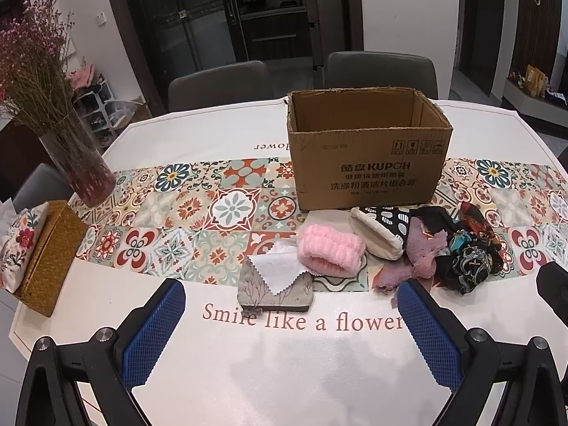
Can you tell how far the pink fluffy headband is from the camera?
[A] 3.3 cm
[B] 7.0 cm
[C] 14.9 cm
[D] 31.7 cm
[D] 31.7 cm
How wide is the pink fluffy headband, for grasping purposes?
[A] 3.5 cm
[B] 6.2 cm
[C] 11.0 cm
[B] 6.2 cm
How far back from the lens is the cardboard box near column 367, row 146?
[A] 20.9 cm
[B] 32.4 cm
[B] 32.4 cm
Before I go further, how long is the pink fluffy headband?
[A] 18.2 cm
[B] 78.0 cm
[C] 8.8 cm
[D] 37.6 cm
[C] 8.8 cm
